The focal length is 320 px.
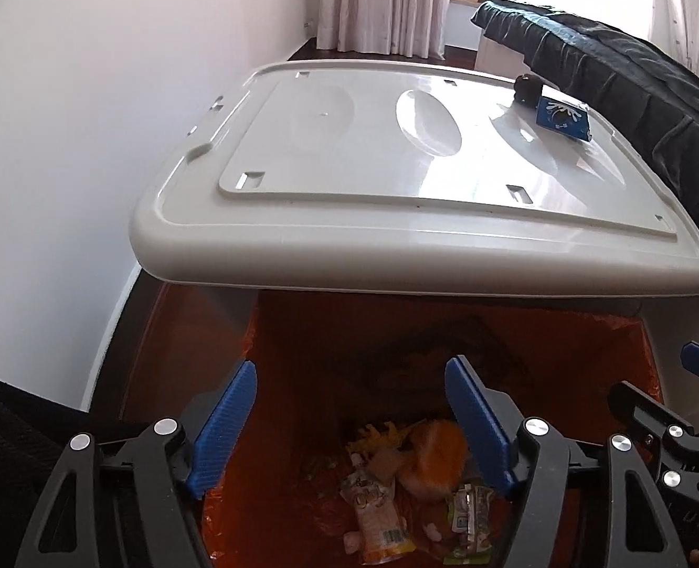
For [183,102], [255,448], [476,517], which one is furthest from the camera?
[183,102]

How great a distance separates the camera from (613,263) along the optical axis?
191 mm

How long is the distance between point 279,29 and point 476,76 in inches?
46.51

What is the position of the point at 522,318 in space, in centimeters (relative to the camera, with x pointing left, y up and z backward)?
(-14.3, -2.9, -23.9)

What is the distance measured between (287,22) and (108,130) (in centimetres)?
130.4

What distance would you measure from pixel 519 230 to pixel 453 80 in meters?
0.353

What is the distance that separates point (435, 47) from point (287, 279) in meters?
2.140

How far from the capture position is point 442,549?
319 mm

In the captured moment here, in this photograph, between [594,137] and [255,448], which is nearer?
[255,448]

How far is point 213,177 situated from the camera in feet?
0.831

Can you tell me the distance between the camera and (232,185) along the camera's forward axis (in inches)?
9.45

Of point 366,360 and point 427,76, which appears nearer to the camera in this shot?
point 366,360

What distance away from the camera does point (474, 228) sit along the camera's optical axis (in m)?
0.216

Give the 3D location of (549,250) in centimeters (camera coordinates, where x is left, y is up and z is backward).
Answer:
(-14.1, 2.4, -19.6)

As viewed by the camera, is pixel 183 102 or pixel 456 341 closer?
pixel 456 341

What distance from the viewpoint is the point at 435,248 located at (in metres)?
0.195

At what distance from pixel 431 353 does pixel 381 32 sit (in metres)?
2.030

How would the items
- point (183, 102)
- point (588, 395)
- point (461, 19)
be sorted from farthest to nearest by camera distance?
point (461, 19)
point (183, 102)
point (588, 395)

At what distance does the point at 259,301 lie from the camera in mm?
235

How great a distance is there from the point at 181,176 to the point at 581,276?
342 millimetres

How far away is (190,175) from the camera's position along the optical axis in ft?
0.838

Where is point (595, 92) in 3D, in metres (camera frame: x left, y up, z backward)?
(-0.524, 0.411, -0.445)

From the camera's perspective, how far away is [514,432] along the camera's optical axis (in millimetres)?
70
